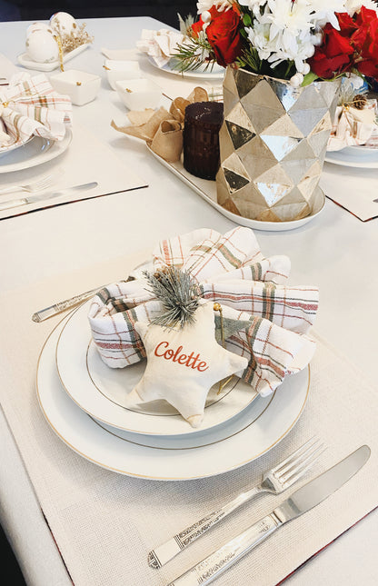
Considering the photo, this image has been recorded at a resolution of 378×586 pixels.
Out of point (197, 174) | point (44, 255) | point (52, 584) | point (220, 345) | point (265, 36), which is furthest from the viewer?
point (197, 174)

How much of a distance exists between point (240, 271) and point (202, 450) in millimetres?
180

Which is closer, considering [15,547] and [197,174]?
[15,547]

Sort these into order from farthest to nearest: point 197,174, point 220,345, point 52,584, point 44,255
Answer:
point 197,174, point 44,255, point 220,345, point 52,584

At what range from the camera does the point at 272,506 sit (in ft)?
1.31

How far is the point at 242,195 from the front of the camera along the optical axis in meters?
0.74

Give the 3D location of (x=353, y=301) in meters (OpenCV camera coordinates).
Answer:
(0.22, 0.01, 0.62)

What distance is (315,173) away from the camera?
27.8 inches

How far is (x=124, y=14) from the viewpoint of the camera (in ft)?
12.5

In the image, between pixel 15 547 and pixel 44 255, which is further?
pixel 44 255

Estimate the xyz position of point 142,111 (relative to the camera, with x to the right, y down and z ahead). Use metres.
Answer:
(-0.10, -0.39, 1.01)

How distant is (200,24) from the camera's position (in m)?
0.70

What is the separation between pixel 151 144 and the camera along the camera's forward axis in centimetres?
93

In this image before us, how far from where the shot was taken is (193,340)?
41 centimetres

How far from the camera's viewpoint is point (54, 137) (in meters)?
0.86

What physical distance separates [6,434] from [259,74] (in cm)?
53

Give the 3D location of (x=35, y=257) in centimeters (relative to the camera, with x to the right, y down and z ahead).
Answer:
(-21, -5, 67)

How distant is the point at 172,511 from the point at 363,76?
22.9 inches

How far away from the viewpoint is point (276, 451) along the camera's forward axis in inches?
17.3

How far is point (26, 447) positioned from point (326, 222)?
57 centimetres

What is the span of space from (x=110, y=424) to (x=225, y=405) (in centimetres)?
10

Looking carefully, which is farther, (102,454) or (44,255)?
(44,255)

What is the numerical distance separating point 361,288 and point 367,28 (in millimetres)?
319
